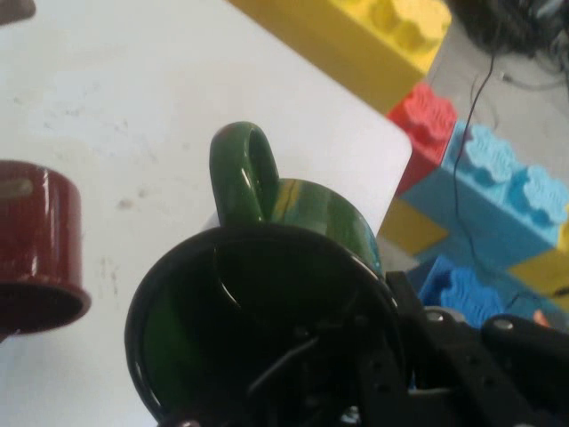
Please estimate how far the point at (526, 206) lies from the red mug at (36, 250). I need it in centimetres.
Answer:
98.5 centimetres.
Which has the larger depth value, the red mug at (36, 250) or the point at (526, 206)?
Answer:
The point at (526, 206).
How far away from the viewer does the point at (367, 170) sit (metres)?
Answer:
0.640 metres.
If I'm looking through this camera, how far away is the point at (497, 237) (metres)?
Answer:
1.148 metres.
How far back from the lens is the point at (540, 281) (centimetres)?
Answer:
119.6 centimetres.
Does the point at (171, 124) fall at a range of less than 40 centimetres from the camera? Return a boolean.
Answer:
False
